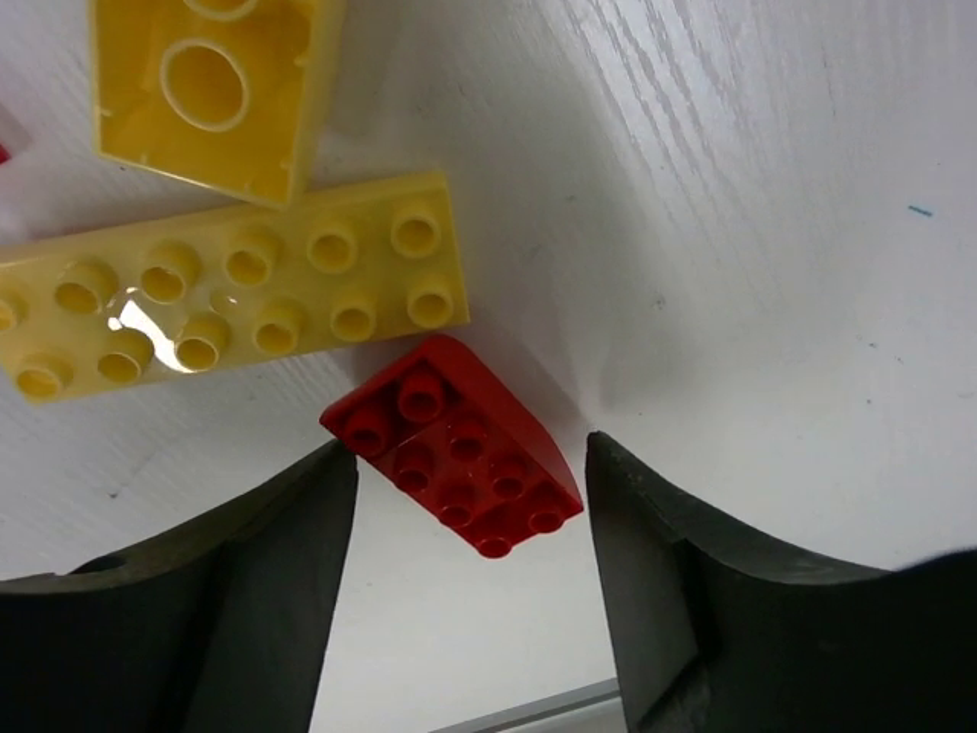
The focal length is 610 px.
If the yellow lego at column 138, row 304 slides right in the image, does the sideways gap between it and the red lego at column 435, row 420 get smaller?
yes
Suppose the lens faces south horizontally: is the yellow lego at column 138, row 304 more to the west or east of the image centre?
east
